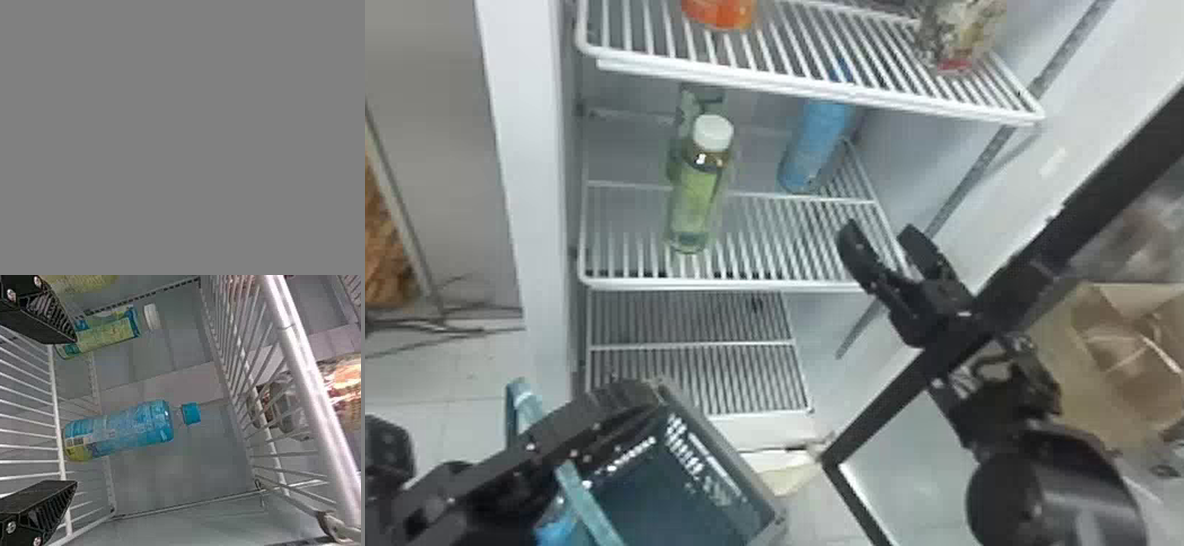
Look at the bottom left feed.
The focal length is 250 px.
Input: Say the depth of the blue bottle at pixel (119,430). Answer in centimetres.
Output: Roughly 34.3 centimetres.
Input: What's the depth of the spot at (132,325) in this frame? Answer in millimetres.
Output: 381 millimetres from the camera.
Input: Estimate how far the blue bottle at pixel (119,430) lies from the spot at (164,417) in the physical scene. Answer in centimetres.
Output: 6.7 centimetres
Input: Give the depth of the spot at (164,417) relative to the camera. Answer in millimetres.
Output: It's 339 millimetres away.
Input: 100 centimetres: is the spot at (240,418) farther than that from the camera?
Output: Nope.
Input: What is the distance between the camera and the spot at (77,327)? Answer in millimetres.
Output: It's about 388 millimetres away.
